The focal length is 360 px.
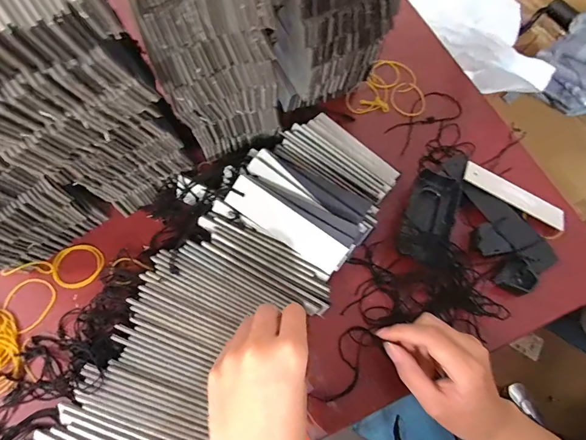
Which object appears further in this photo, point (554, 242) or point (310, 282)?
point (554, 242)

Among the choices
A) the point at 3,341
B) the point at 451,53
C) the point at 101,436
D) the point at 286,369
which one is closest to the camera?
the point at 286,369

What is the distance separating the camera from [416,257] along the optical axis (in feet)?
1.236

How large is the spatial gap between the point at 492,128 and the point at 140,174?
1.450 ft

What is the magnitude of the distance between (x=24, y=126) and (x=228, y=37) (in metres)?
0.151

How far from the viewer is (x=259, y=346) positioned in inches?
9.41

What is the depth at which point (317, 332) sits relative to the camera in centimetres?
35.8

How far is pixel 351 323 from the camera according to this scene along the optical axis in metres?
0.363

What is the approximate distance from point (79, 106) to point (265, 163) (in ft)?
0.598

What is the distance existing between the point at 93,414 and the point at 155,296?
10.3 centimetres

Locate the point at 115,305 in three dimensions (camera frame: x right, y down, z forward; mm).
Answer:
(-169, 82, 346)

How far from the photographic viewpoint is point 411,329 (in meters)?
0.300

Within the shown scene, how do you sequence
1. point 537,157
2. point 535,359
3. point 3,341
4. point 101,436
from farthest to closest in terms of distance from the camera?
1. point 535,359
2. point 537,157
3. point 3,341
4. point 101,436

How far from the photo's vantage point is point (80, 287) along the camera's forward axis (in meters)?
0.357

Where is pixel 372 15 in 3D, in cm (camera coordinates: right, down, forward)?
(7.4, -19.0, 33.7)

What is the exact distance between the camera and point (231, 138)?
405 mm

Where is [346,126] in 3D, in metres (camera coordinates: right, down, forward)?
(0.069, -0.121, 0.469)

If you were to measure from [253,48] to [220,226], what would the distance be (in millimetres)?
164

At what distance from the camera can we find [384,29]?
0.366 m

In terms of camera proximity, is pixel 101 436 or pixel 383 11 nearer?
pixel 101 436

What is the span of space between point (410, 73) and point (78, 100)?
43.0 cm

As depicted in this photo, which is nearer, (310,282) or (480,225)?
(310,282)

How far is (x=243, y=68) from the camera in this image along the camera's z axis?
0.313m
